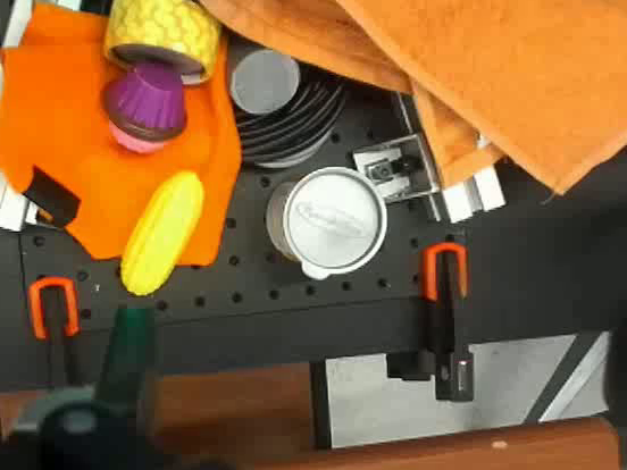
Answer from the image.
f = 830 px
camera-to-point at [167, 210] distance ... 51.4 cm
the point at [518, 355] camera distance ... 141.6 cm
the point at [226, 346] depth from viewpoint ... 57.8 cm
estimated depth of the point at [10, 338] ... 54.6 cm
